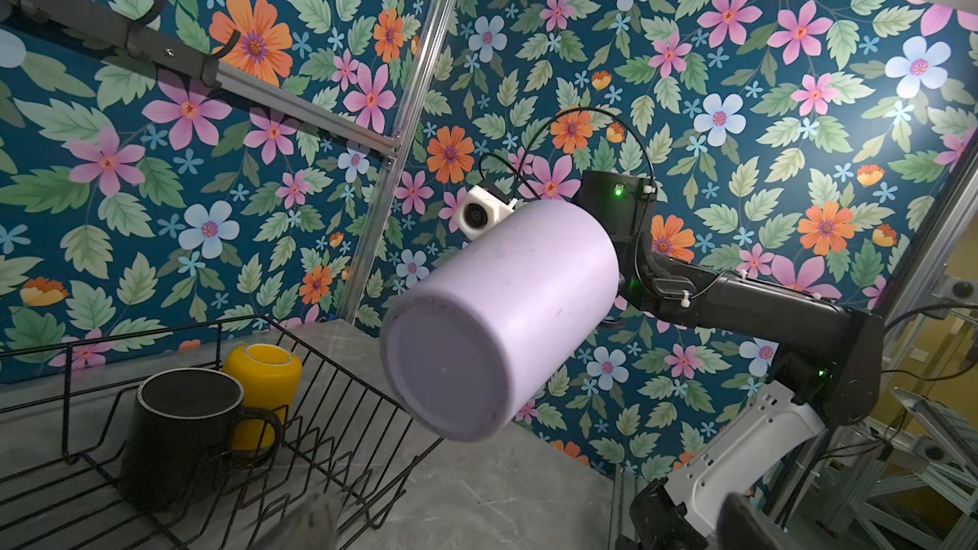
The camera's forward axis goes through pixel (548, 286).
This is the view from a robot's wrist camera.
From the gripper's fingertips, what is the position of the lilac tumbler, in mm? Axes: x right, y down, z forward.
(-15, -40, 39)
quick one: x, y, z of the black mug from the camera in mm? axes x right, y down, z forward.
(-306, 99, 351)
